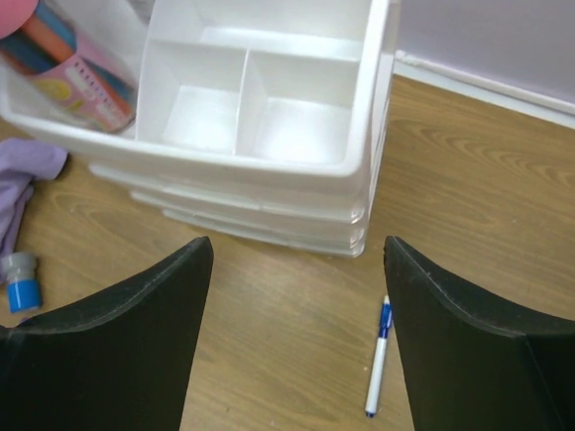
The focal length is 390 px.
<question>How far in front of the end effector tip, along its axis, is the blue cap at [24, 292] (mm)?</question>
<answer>111 millimetres.</answer>
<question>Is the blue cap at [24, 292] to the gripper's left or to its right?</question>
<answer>Left for the blue cap at [24, 292].</answer>
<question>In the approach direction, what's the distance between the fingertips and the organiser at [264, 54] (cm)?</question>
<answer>Around 11.1 centimetres to go.</answer>
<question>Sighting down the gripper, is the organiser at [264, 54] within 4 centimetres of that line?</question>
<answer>Yes.</answer>
